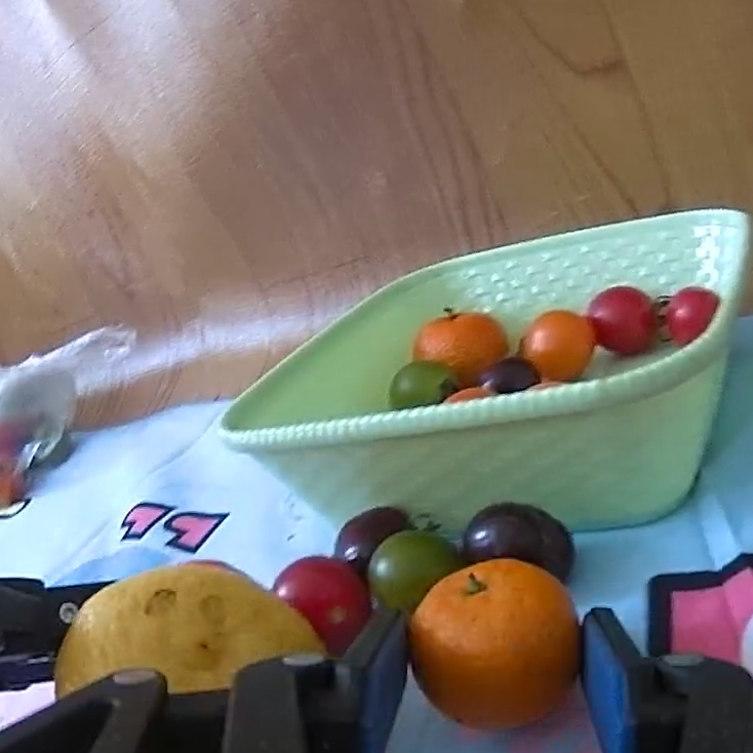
If you guide a person facing the camera toward the red tomato at (625, 317) by clock directions, with 12 straight ahead, is it closer to 9 o'clock or 3 o'clock?
9 o'clock

Rotating the picture 90 degrees counterclockwise, which would sit farther left, the orange at (494, 632) or the red tomato at (625, 317)?
the red tomato

Would someone who claims the orange at (494, 632) lies right of the image centre be mistaken?
no

If you cut out the red tomato at (625, 317) and the orange at (494, 632) and pasted them in a row keeping their left-to-right order, which would be leftmost, the orange at (494, 632) or the red tomato at (625, 317)?
the orange

Suppose scene points in front of the lens get negative z values. Which object's z is the minimum of the two, the orange at (494, 632) or the red tomato at (625, 317)?
the red tomato

